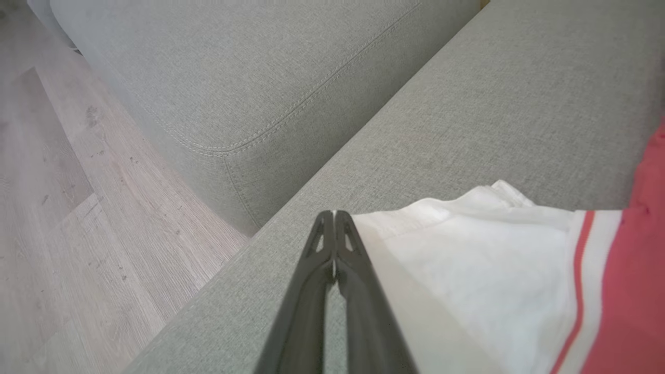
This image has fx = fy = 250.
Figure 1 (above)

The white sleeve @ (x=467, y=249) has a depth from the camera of 5 inches.
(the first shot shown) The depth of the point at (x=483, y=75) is 8 inches.
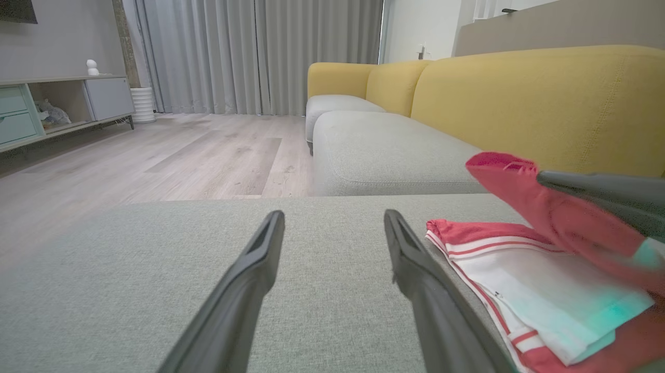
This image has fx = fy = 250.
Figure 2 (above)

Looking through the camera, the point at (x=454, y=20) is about 63 inches away.
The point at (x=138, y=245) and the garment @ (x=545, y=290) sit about 16 inches from each other.
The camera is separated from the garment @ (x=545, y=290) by 8 inches.
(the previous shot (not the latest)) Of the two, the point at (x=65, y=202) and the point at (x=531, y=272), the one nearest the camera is the point at (x=531, y=272).
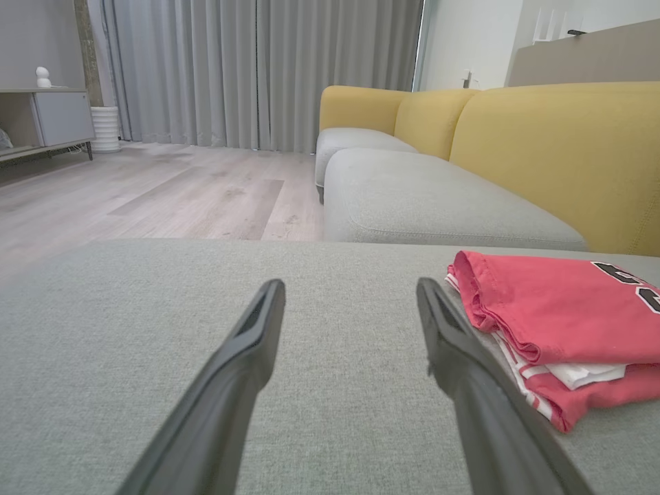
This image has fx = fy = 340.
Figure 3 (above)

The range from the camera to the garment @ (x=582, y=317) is 10 inches.
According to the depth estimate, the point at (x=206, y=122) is 138 inches from the camera.
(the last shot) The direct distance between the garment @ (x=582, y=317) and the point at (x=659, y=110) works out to 26 inches.
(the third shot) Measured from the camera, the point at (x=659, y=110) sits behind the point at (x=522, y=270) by 12 inches.
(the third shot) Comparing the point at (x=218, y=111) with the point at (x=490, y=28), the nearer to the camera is the point at (x=490, y=28).
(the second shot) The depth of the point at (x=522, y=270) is 9 inches.
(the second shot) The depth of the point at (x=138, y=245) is 11 inches.
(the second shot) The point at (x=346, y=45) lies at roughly 125 inches from the camera.
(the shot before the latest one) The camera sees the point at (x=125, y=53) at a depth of 97 inches.
